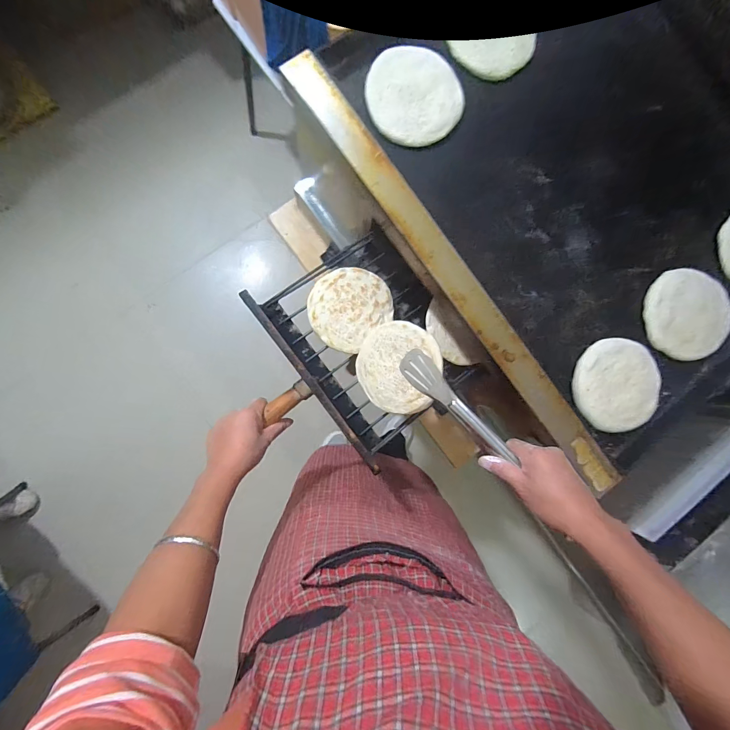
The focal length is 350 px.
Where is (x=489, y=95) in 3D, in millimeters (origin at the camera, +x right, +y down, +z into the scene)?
(170, -368, 475)

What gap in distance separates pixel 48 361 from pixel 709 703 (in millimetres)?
1875

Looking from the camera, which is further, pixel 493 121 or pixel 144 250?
pixel 144 250

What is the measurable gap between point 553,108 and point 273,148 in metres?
1.048

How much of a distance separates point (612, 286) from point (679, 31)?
0.376 metres

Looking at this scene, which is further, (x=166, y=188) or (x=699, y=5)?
(x=166, y=188)

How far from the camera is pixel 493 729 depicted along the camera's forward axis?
166mm

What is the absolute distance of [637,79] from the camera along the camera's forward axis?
1.650ft

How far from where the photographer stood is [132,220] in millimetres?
1298

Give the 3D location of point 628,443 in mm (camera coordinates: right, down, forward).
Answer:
(362, 108, 477)

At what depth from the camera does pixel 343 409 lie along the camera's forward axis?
0.525 m

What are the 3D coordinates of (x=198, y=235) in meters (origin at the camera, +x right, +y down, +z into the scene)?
(-0.655, -0.511, 1.364)

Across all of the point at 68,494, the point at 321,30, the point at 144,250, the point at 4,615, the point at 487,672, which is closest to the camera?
the point at 487,672

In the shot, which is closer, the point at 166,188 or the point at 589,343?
the point at 589,343

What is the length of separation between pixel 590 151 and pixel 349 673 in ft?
2.179

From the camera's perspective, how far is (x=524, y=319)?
47.7cm

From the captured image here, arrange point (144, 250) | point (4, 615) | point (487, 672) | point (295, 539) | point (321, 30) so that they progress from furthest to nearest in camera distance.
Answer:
1. point (144, 250)
2. point (4, 615)
3. point (321, 30)
4. point (295, 539)
5. point (487, 672)

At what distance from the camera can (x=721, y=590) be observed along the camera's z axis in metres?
0.507

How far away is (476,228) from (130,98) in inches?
49.59

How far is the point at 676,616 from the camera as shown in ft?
0.932

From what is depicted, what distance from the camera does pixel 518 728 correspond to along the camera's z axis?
16.5cm

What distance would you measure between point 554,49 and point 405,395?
1.744 feet

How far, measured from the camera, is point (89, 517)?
1.231 m
